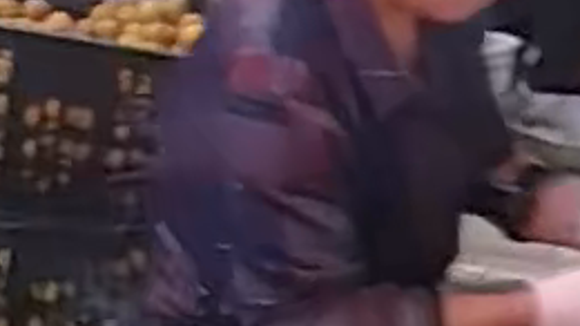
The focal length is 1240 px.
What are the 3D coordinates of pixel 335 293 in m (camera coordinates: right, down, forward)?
(0.036, 0.103, 0.995)

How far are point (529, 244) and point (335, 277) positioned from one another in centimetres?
28.9

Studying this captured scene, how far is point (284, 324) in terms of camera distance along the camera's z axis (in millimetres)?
1030

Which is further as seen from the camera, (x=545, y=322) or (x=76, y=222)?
(x=76, y=222)

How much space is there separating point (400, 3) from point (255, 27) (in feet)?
0.393

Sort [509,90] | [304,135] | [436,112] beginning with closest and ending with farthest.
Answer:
[304,135], [436,112], [509,90]

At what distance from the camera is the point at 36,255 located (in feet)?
5.308

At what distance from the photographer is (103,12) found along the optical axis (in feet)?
5.833

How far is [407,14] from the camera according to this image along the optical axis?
1041 mm

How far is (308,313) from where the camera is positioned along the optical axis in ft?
3.276

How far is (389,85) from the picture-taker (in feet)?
3.415

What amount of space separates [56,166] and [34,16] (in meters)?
0.298

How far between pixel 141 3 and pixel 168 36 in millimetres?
68

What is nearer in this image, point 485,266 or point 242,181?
point 242,181

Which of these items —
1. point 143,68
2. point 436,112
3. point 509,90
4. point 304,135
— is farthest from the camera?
point 509,90

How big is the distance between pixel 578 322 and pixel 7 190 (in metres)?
0.847

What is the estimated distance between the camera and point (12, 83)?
1575mm

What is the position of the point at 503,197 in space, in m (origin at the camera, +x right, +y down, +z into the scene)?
(0.203, 0.033, 1.228)

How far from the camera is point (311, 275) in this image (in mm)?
1015

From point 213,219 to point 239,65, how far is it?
0.137m

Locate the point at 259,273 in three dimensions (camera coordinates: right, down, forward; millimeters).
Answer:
(-25, 92, 1042)

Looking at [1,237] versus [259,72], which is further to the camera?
[1,237]

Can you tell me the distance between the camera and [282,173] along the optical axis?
989 millimetres
